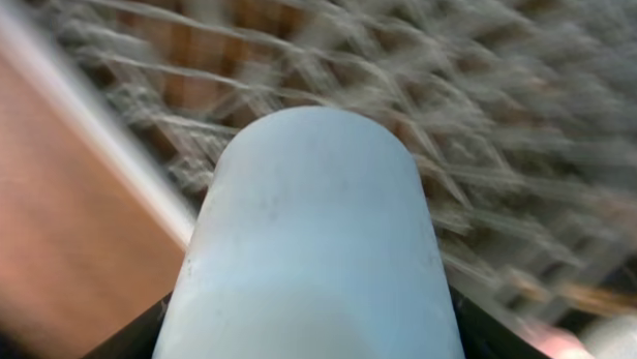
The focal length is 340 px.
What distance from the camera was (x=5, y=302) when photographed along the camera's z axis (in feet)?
0.828

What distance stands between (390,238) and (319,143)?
29mm

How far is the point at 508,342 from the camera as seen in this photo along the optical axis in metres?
0.061

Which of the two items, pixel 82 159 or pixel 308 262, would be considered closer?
pixel 308 262

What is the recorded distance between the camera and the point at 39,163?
0.249 metres

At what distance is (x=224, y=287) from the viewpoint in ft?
0.210

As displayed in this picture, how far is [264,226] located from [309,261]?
0.044ft

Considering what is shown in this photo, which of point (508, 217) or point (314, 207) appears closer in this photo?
point (314, 207)

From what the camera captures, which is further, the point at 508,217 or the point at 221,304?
the point at 508,217

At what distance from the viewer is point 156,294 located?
0.925 ft

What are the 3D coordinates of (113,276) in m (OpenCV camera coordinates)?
(-0.169, 0.080, 0.271)

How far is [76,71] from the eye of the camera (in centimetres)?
23.8

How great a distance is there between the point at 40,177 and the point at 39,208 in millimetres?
24

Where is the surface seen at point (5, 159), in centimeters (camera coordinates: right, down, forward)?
(-23.1, -1.4, 24.3)

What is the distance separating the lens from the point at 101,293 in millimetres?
270

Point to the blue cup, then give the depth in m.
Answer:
(309,232), 0.068 m

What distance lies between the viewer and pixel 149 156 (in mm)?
253
